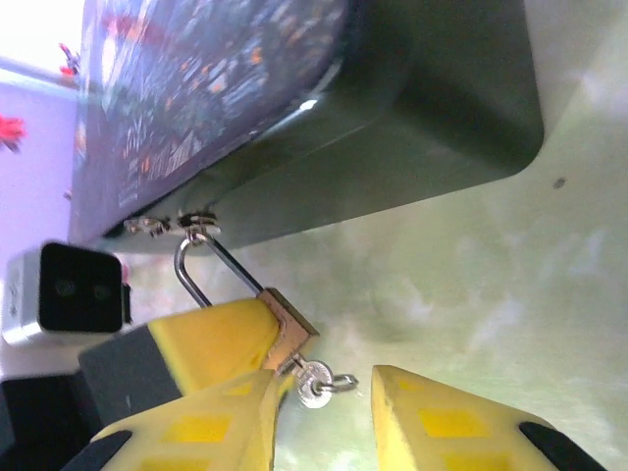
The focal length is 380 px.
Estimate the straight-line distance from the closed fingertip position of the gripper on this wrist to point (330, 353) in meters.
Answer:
0.086

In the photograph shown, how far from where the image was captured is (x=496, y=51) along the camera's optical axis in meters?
0.097

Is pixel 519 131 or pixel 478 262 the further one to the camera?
pixel 478 262

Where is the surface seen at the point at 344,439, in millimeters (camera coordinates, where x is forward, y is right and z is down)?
(166, 12, 89)

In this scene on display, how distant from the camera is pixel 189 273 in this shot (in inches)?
11.85

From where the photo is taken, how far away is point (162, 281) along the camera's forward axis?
345mm

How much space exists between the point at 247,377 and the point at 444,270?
8.2 cm

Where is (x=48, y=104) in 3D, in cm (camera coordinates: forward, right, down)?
(78.0, -55.4, -27.2)

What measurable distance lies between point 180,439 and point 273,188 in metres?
0.071

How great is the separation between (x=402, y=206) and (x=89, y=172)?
16.5cm

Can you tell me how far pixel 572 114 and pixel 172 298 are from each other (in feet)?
0.999

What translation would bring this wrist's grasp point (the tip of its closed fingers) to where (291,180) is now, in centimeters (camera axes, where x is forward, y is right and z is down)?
(1.5, -0.9, -5.2)

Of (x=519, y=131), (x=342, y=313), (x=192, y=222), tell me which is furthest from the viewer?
(x=342, y=313)

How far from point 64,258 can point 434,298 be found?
0.517 feet

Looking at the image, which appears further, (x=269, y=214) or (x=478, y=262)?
(x=269, y=214)

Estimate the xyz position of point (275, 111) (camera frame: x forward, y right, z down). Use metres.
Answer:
(0.072, -0.008, -0.024)

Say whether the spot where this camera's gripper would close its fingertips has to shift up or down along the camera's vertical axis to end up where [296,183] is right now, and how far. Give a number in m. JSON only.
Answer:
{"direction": "up", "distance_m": 0.052}

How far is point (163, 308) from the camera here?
1.108 feet

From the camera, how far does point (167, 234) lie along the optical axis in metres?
0.164

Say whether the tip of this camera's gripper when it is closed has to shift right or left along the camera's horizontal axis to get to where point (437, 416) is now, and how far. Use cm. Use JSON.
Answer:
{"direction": "right", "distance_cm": 2.0}

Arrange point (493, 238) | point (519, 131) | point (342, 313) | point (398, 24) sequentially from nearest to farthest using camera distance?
point (398, 24)
point (519, 131)
point (493, 238)
point (342, 313)

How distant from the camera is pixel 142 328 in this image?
0.125 meters

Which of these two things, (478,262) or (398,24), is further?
(478,262)

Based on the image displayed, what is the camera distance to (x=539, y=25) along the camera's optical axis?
11.7 centimetres

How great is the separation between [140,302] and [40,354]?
0.232m

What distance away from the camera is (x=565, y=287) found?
0.107 m

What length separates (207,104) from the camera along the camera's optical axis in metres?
0.094
